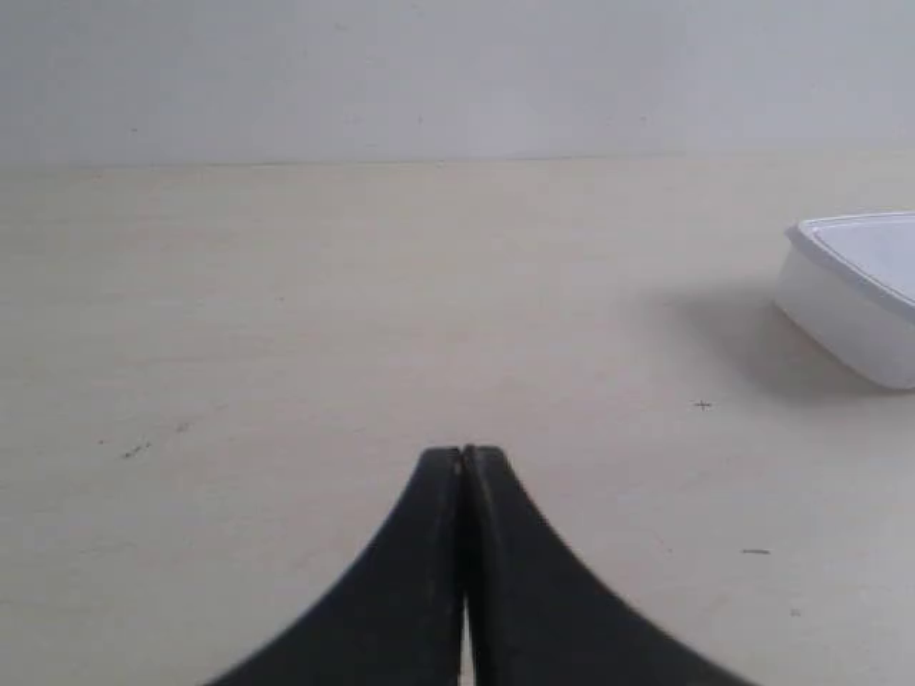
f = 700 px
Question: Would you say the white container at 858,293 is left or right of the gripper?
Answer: Right

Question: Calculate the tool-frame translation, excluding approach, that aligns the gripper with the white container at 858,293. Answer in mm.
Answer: Right 257mm and down 77mm

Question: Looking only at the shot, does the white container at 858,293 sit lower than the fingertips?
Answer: No

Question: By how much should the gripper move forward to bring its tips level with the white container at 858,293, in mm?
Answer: 330mm

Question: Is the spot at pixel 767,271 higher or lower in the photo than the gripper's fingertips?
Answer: Higher

